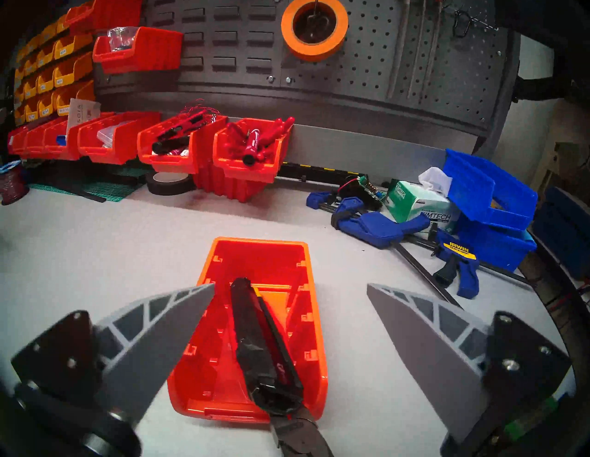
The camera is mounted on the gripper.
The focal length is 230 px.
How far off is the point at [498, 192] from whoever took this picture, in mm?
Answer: That's 362 mm.
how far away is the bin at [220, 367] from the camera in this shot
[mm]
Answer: 199 mm.
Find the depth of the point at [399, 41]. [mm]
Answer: About 345 mm from the camera.
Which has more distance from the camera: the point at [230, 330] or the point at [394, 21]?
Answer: The farther one is the point at [394, 21].
